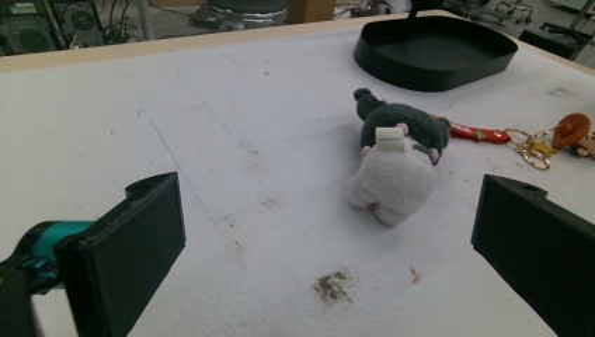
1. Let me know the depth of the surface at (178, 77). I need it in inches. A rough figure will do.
13in
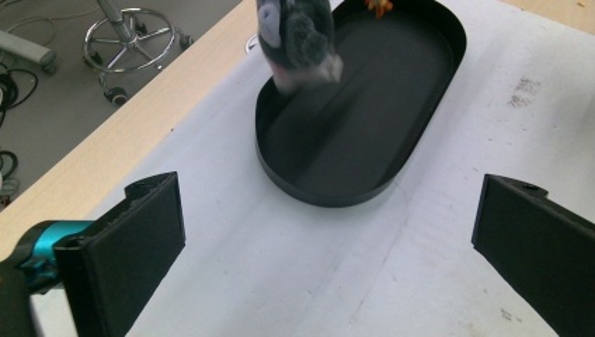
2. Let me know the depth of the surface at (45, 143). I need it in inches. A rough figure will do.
41in
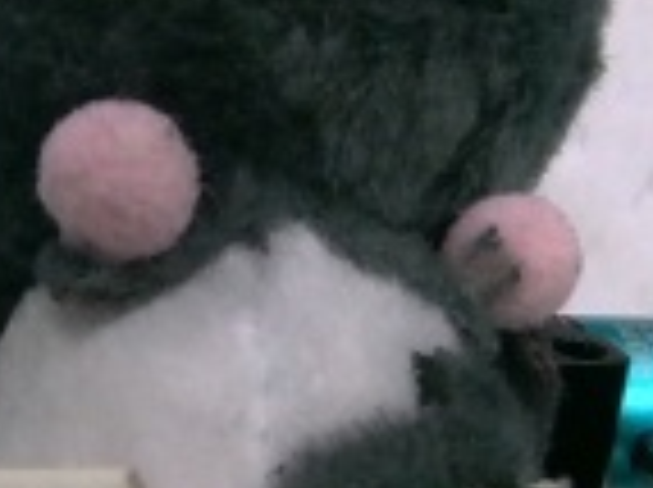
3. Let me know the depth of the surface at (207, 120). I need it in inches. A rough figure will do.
3in
